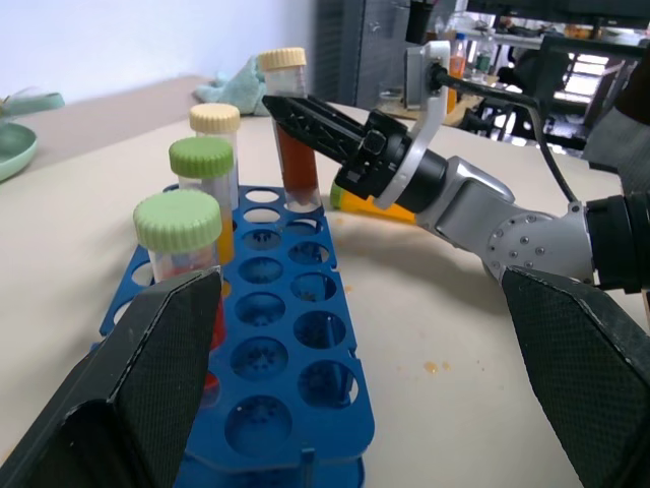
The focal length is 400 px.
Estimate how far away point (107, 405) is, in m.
0.056
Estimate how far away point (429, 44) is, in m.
0.254
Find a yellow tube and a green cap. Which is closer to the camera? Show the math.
Yellow tube: pixel (346, 202), depth ≈ 40.0 cm
Green cap: pixel (179, 221), depth ≈ 15.8 cm
Compare the depths: 15.8 < 40.0
Answer: green cap
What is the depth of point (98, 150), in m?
0.494
